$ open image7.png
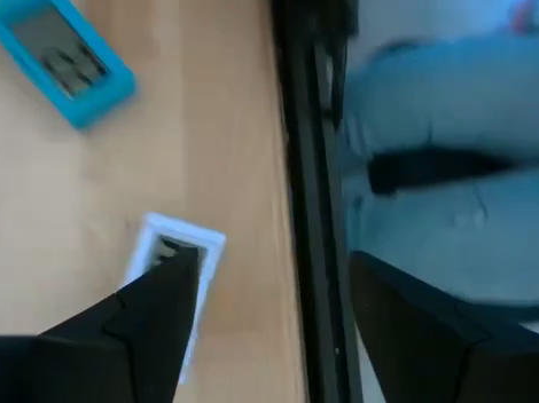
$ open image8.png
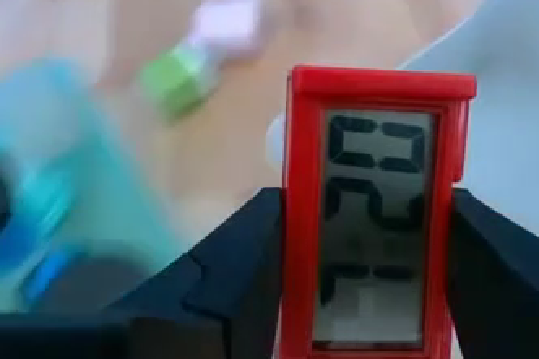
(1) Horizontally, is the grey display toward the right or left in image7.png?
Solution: left
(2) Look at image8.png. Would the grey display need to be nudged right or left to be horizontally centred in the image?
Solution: left
